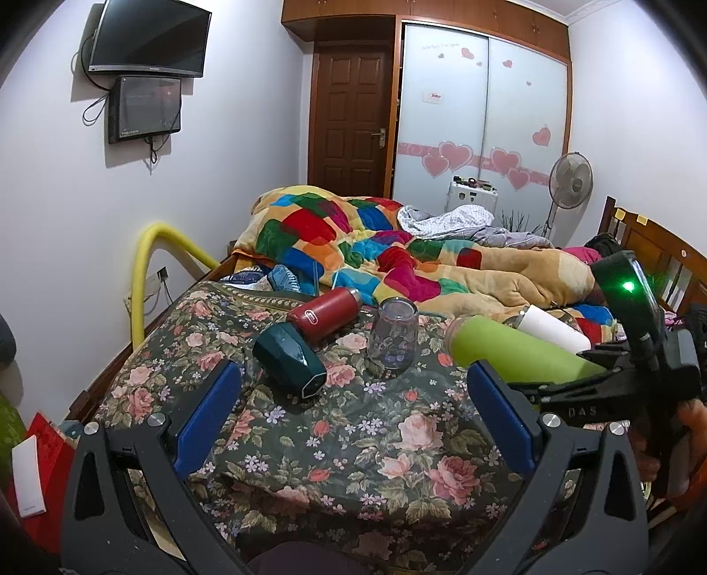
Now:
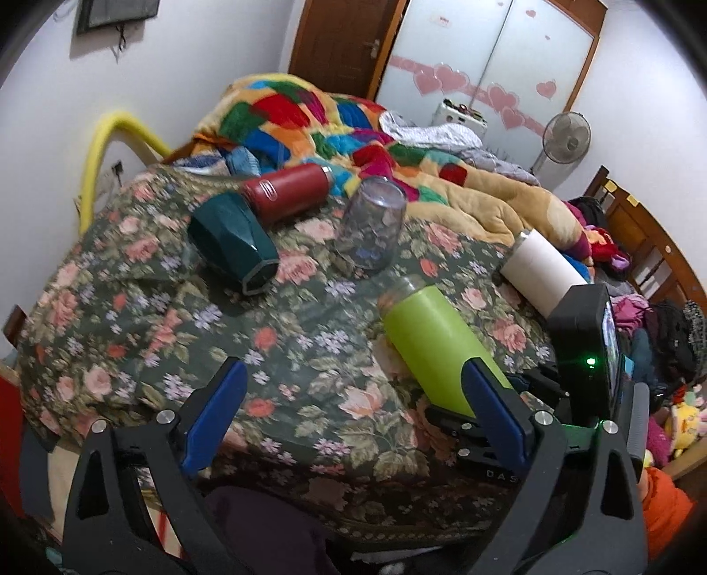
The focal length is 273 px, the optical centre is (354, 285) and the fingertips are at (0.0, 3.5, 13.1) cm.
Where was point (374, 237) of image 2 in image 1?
[397, 343]
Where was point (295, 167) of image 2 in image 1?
[329, 292]
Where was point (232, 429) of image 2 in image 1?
[298, 490]
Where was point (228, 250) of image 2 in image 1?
[288, 368]
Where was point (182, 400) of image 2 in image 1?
[260, 472]
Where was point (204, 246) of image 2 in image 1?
[267, 363]
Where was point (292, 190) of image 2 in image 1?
[329, 314]
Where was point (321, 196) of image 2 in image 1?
[353, 314]
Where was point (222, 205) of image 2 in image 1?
[278, 333]
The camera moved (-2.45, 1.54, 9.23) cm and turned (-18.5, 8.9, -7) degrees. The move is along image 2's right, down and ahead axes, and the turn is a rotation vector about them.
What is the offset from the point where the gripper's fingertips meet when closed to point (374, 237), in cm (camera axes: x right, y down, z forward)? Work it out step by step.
In image 1: (397, 343)
Lens distortion: too large to triangulate
Depth by eye ≈ 27.8 cm
Right of the camera = (x - centre x) × depth / focal length = (374 - 354) × 27.8 / 273 = 2.0 cm
Down from the camera = (y - centre y) × depth / focal length = (237 - 285) × 27.8 / 273 = -4.9 cm
From the fingertips = (right, down, depth) - fingertips = (2.0, -4.9, 27.8) - (0.0, 3.5, 13.1) = (2.0, -8.4, 14.7) cm
Between the fingers? no
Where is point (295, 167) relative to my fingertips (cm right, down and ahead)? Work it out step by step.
In image 1: (329, 292)
Lens distortion: too large to triangulate
Depth by eye ≈ 31.3 cm
Right of the camera ≈ -7.3 cm
Down from the camera ≈ -14.7 cm
From the fingertips = (right, down, depth) - fingertips = (-7.3, -14.7, 31.3) - (0.0, 3.5, 13.1) = (-7.3, -18.2, 18.2) cm
Between the fingers? no
